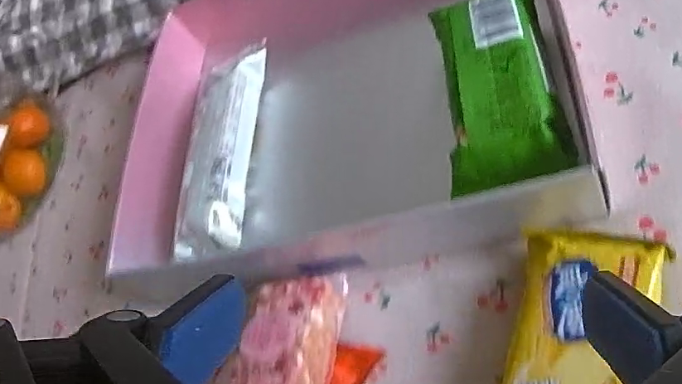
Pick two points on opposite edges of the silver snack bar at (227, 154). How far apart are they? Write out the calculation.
True size ≈ 3.6 cm
Endpoints: (188, 149), (252, 158)
Size in the image = √((252 − 188)² + (158 − 149)²) = 65 px
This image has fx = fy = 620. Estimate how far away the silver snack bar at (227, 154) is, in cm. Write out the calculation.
Distance from the camera = focal length × true size / size in the image = 620 × 3.6 / 65 = 34.3 cm
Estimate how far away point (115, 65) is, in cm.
45.7
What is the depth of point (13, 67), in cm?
47.1
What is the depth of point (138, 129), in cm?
34.5
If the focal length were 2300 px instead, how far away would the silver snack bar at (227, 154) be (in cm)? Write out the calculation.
Distance from the camera = focal length × true size / size in the image = 2300 × 3.6 / 65 = 127.4 cm
